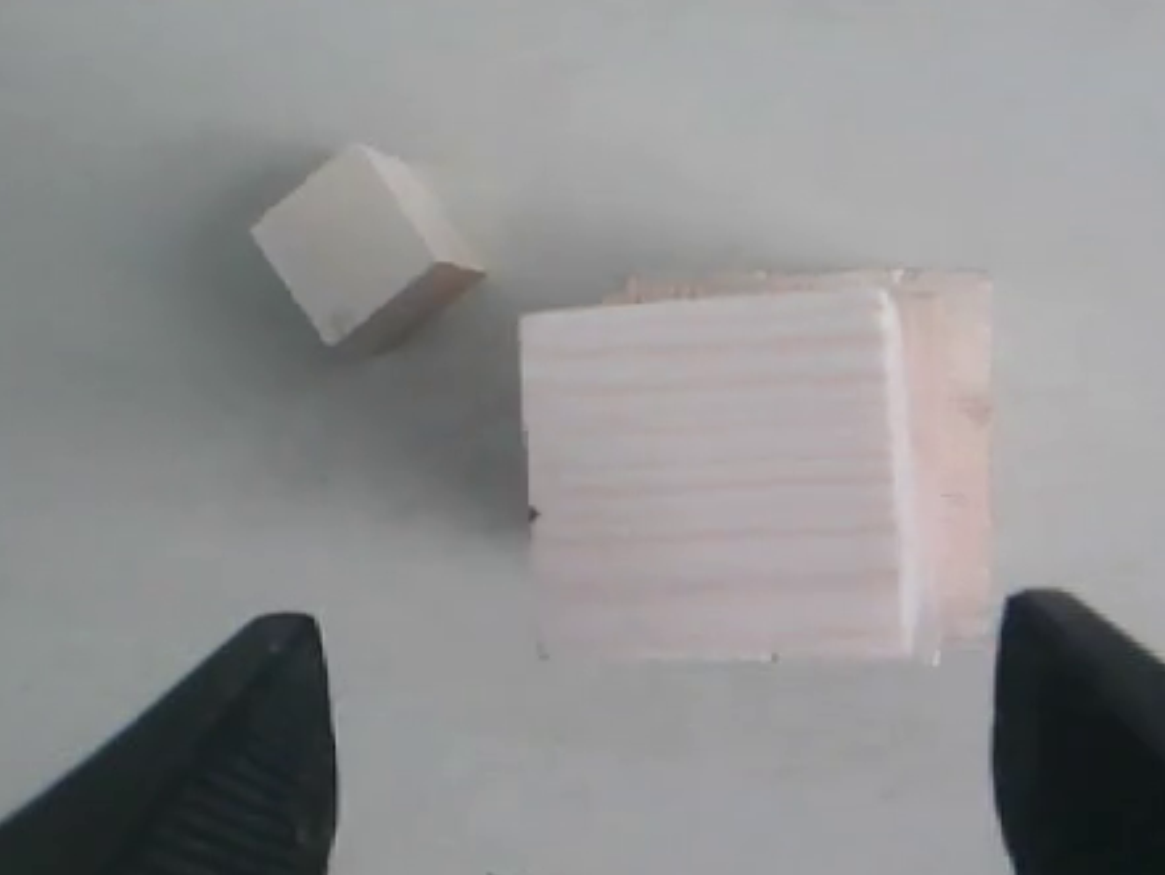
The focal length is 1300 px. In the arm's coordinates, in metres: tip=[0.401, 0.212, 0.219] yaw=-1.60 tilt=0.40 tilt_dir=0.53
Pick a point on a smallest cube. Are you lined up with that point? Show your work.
Smallest cube: at (368, 244)
Spot straight below the gripper: (742, 577)
Error right in the image ≈ -0.121 m
Error up in the image ≈ 0.054 m
Image right, in the arm's axes = (cos(yaw), sin(yaw)) = (cos(-1.60), sin(-1.60)) = (-0.029, -1.000)
Image up, in the arm's axes = (-sin(yaw), cos(yaw)) = (1.000, -0.029)
Move = error right × image right + error up × image up = -0.121 × (-0.029, -1.000) + 0.054 × (1.000, -0.029) = (0.058, 0.119) m
Target = tip + move = (0.401, 0.212) + (0.058, 0.119) = (0.459, 0.331) m
Distance to move = √(0.058² + 0.119²) = 0.132 m
Lined up (within 0.02 m)? 0.132 ≥ 0.02, so no
